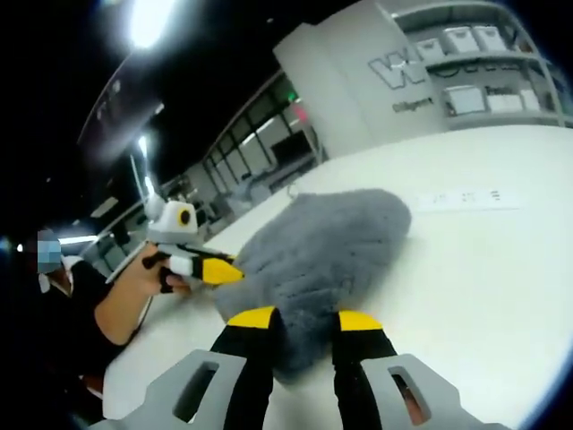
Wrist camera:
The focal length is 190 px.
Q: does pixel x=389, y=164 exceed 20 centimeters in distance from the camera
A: Yes
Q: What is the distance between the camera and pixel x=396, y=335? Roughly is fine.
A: 10 centimeters
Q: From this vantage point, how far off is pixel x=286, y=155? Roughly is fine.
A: 349 centimeters
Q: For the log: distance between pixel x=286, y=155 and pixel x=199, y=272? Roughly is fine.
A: 358 centimeters
